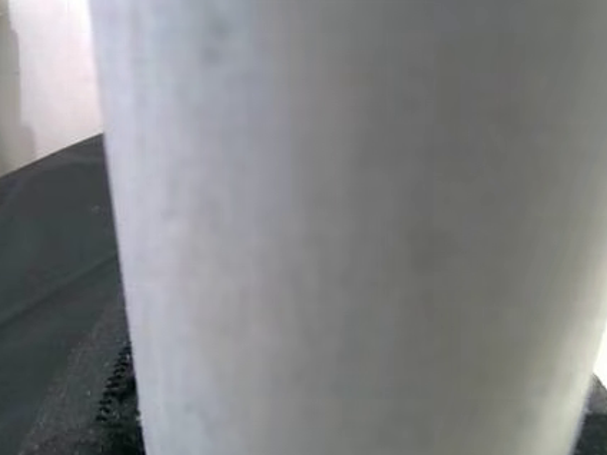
* **depth of pixel column 561, row 163:** 1.9 inches
* **sensor-to-pixel column 15, row 318 distance:** 13.6 inches
* **nearer to lens (pixel column 370, row 188 / pixel column 110, row 356):** pixel column 370, row 188
* **pixel column 141, row 155 z distance from camera:** 1.9 inches
* **depth to pixel column 438, row 263:** 1.9 inches
* **dist pixel column 110, row 356 to pixel column 561, row 163:** 2.0 inches
* **pixel column 327, row 377 z-depth:** 2.1 inches
